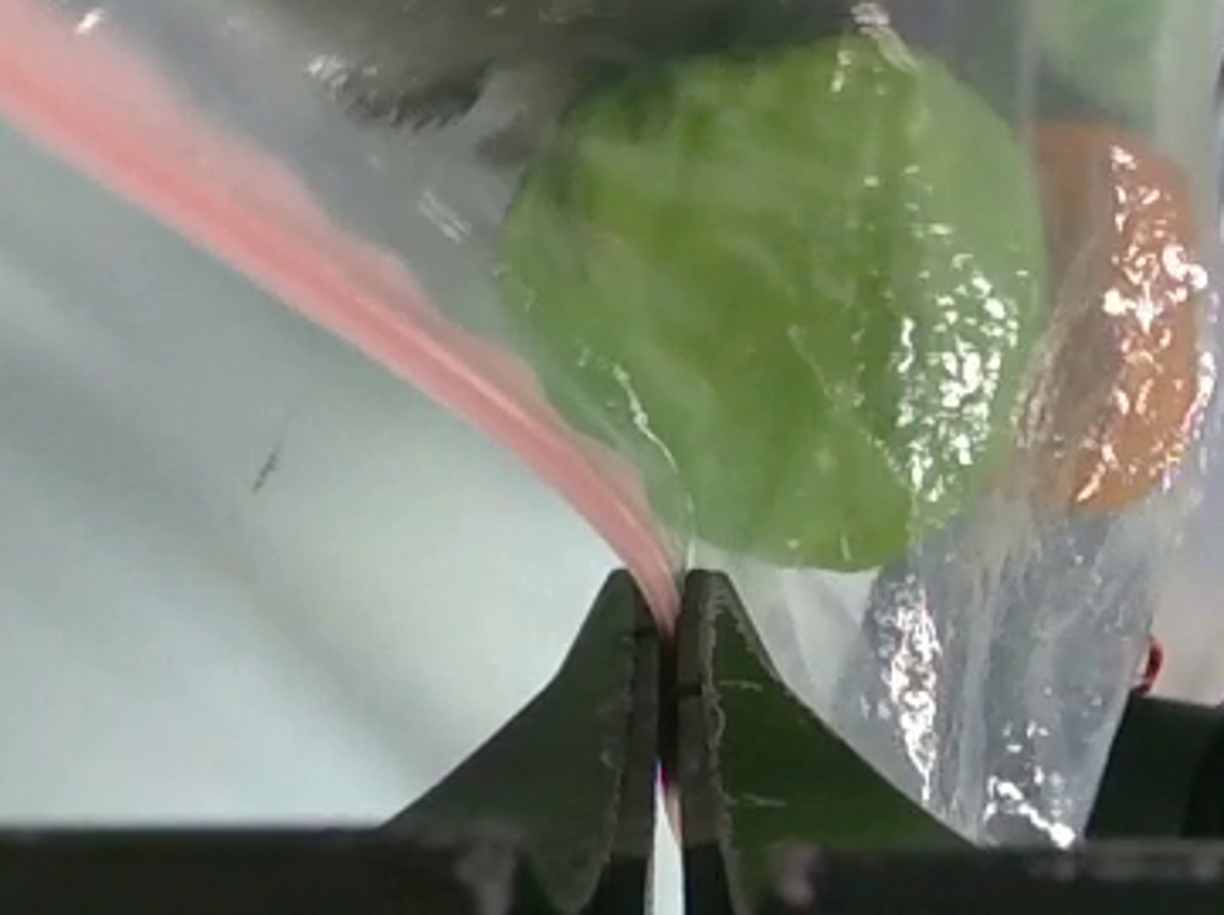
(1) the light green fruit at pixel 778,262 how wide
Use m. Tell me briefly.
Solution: Maybe 0.069 metres.
